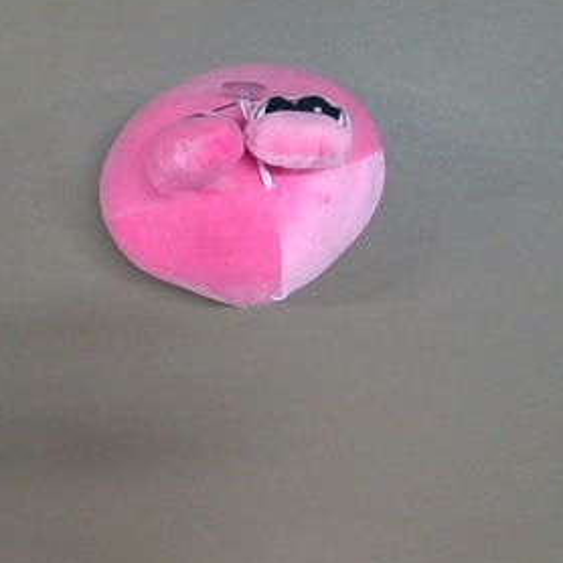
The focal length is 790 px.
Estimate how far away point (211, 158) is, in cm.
41.6
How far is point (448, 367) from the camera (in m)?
0.61
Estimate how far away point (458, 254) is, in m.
0.59
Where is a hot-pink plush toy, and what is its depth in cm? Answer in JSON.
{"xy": [244, 179], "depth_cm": 43.1}
